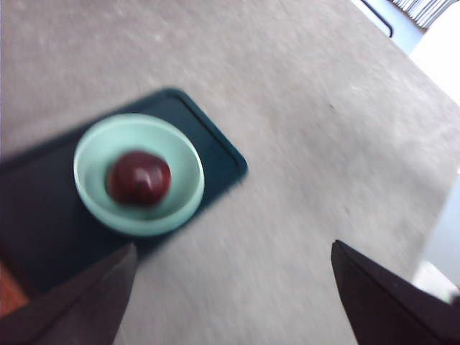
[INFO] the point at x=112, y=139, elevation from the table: 4.2 cm
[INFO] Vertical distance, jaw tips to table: 23.4 cm
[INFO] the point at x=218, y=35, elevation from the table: 0.0 cm
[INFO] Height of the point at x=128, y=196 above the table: 3.5 cm
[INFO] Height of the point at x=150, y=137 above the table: 3.8 cm
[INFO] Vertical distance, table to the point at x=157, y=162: 5.3 cm
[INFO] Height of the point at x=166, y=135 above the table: 4.8 cm
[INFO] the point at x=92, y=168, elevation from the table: 3.2 cm
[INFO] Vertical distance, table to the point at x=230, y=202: 0.0 cm
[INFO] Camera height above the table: 34.7 cm
